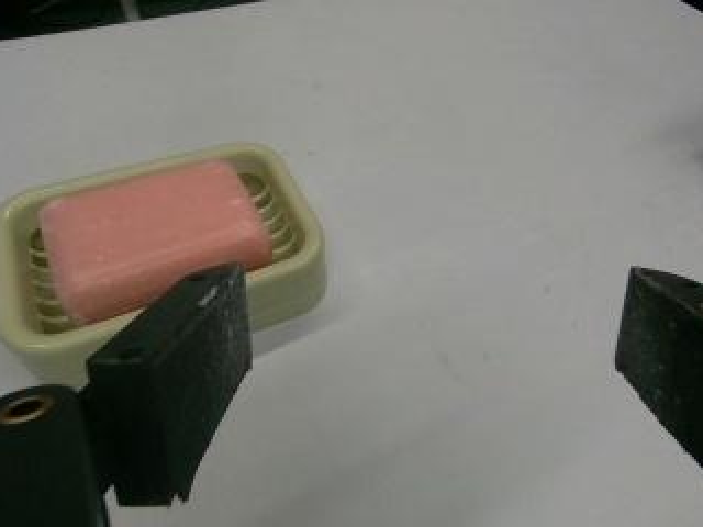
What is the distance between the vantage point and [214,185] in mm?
200

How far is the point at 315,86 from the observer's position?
1.066 feet

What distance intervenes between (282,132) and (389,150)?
0.07 m

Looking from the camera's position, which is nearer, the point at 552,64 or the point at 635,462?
the point at 635,462

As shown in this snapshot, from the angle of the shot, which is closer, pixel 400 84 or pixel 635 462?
pixel 635 462

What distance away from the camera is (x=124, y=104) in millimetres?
299

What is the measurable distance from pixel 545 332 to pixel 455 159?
123mm

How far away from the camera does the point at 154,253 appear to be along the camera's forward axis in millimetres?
180

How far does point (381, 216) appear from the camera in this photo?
25.7 cm

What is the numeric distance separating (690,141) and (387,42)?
0.23 m

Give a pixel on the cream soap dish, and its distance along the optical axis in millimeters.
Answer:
(306, 264), 197 millimeters

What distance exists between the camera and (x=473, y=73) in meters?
0.35

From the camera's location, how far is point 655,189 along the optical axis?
11.34 inches

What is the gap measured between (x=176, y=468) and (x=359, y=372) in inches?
5.41

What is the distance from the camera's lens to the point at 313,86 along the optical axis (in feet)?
1.07

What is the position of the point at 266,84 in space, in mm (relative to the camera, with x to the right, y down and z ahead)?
(-56, -119, 322)

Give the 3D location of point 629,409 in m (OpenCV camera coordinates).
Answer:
(0.122, 0.064, 0.199)
